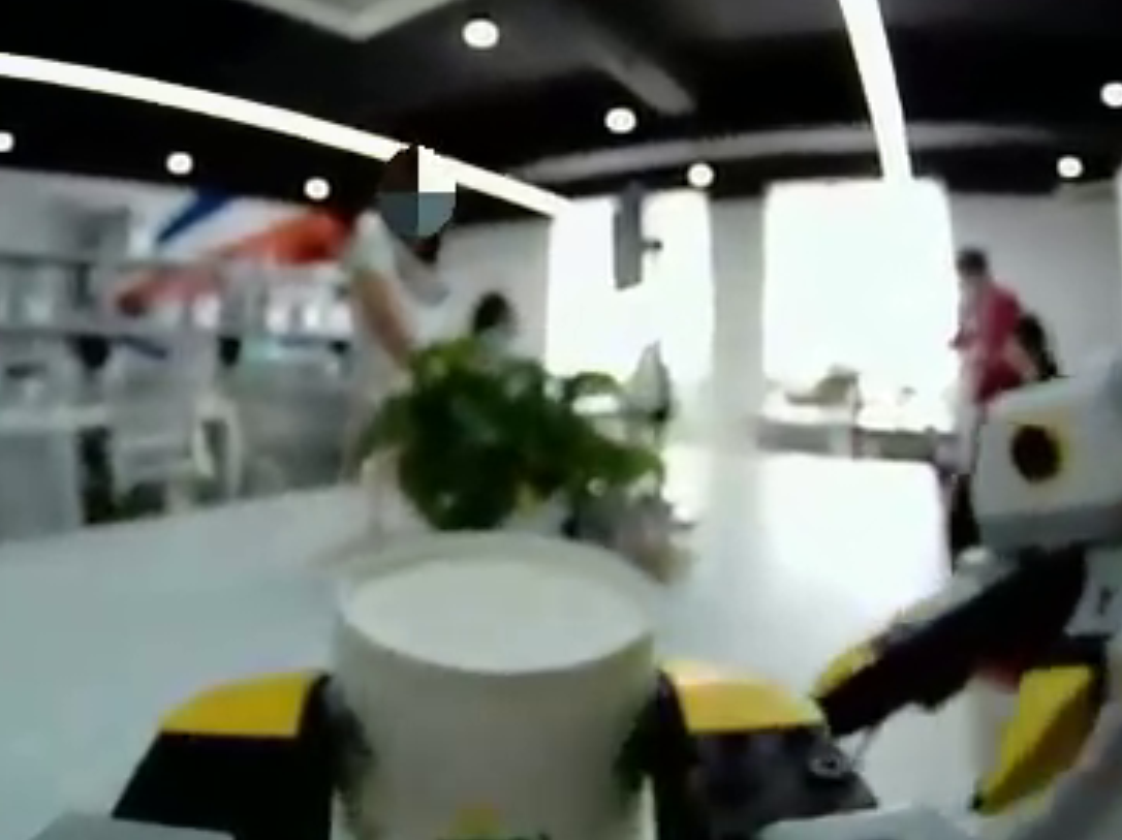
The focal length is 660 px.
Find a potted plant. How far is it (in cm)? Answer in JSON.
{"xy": [485, 438], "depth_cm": 73.7}
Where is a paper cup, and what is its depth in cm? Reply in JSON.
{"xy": [491, 677], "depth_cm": 8.1}
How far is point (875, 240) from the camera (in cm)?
452.6
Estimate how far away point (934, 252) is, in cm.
422.7
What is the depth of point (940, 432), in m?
2.605
